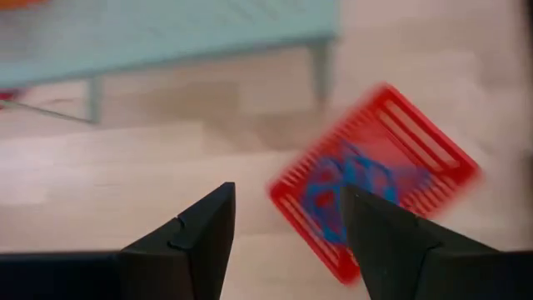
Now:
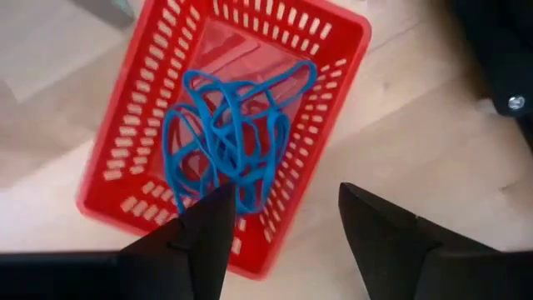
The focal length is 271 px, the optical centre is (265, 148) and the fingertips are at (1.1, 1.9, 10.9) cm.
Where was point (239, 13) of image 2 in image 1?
[397, 127]
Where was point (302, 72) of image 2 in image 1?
[420, 174]
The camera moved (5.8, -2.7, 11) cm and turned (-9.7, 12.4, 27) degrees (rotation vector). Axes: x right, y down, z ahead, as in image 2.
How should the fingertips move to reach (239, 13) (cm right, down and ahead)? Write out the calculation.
In image 1: (397, 127)
Lens distortion: small
Corrected for the turn = (397, 127) rotated by (9.7, -12.4, -27) degrees = (303, 41)
Parallax in x = 303 − 239 = 64 px
Pixels from centre = 303 − 265 = 38 px
Depth = (focal length × move right − pixels from centre × move ahead) ÷ parallax = (271 × 5.8 − 38 × 11) ÷ 64 = (1571.8 − 418) ÷ 64 = 1153.8 ÷ 64 = 18.0 cm
Right of the camera = (x − centre x) × depth ÷ focal length = (239 − 265) × 18.0 ÷ 271 = -1.7 cm
Down from the camera = (y − centre y) × depth ÷ focal length = (13 − 148) × 18.0 ÷ 271 = -9.0 cm
Offset = (right, down, depth) − fingertips = (-1.7, -9.0, 18.0) − (1.1, 1.9, 10.9) = (-2.8, -10.9, 7.1) cm
Would closing now pinch that exact spot? no
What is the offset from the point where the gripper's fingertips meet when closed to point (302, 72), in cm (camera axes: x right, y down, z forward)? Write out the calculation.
In image 1: (420, 174)
Lens distortion: small, but the point shifts too little to triangulate reliably
Estimated depth ≈ 19.5 cm
Right of the camera = (x − centre x) × depth ÷ focal length = (302 − 265) × 19.5 ÷ 271 = 2.7 cm
Down from the camera = (y − centre y) × depth ÷ focal length = (72 − 148) × 19.5 ÷ 271 = -5.5 cm
Offset = (right, down, depth) − fingertips = (2.7, -5.5, 19.5) − (1.1, 1.9, 10.9) = (1.6, -7.4, 8.6) cm
Would closing now pinch that exact spot? no
